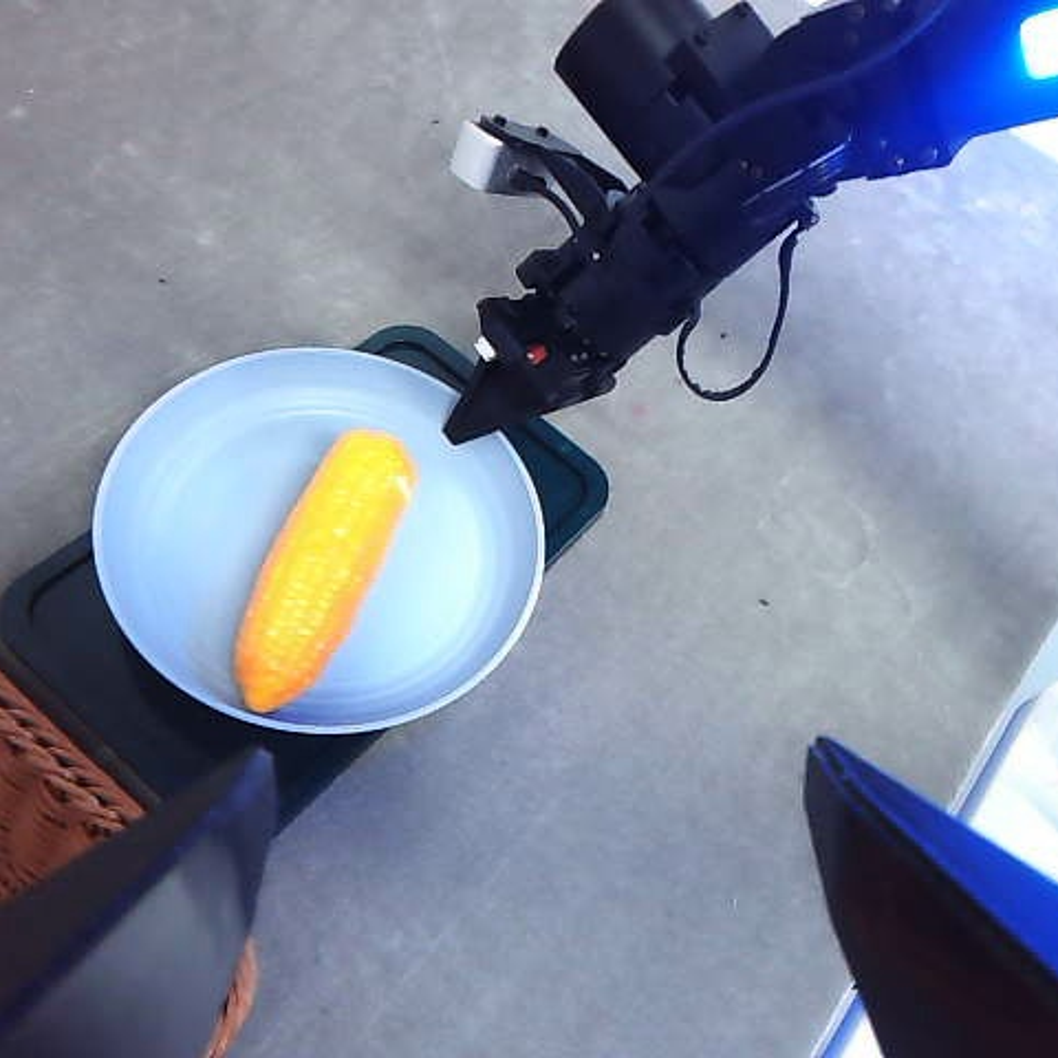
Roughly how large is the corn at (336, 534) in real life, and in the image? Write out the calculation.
True size ~ 14.3 cm
Endpoints: (252, 708), (385, 434)
Size in the image = sqrt((385 - 252)**2 + (708 - 434)**2) = 305 px
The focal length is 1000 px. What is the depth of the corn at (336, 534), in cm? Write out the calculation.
Depth = focal length * true size / size in the image = 1000 * 14.3 / 305 = 46.9 cm
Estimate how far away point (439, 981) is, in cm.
40.3
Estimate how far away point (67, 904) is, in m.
0.085
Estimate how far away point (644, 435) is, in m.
0.580
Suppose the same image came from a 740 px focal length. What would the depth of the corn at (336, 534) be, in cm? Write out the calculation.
Depth = focal length * true size / size in the image = 740 * 14.3 / 305 = 34.7 cm
